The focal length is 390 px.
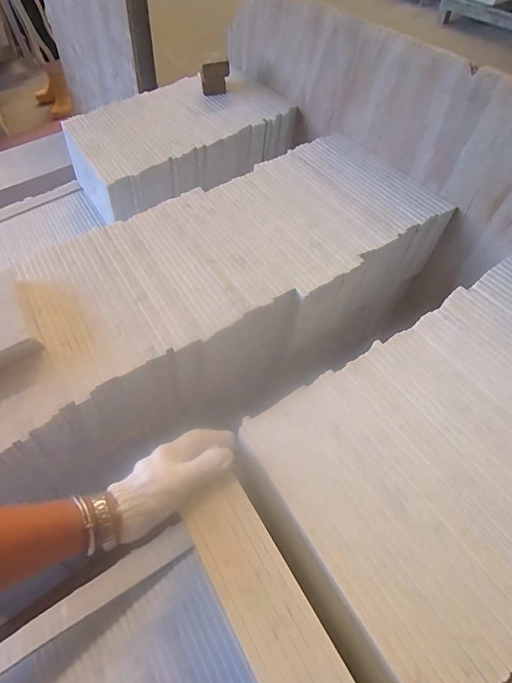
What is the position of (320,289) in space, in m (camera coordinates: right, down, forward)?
(0.098, -0.081, 0.591)

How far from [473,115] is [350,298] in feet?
1.09

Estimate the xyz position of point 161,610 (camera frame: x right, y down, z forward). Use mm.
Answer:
(-123, 347, 537)

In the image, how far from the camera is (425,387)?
0.49 m

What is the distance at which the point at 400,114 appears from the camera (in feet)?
2.17

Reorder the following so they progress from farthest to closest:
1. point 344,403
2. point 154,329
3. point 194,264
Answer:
1. point 194,264
2. point 154,329
3. point 344,403

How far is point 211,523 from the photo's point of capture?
1.412ft

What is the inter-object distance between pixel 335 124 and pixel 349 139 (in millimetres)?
62

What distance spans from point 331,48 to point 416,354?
0.63 meters

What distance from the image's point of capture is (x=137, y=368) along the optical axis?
20.67 inches

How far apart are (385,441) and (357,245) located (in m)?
0.31

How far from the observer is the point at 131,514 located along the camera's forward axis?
0.40 metres

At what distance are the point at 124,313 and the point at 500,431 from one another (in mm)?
509

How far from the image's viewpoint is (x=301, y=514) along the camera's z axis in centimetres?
42.9

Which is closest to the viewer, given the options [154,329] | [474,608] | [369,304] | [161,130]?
[474,608]

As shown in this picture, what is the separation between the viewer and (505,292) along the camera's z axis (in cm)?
55.6

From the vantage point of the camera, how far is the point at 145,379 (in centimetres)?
55.6

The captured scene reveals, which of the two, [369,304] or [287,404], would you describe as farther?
[369,304]

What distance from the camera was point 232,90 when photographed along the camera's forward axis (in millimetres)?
915

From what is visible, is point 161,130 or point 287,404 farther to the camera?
point 161,130

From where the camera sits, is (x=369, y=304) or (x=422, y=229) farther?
(x=369, y=304)

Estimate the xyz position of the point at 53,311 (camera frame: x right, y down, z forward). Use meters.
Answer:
(-0.309, -0.047, 0.587)

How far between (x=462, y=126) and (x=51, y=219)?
925 millimetres
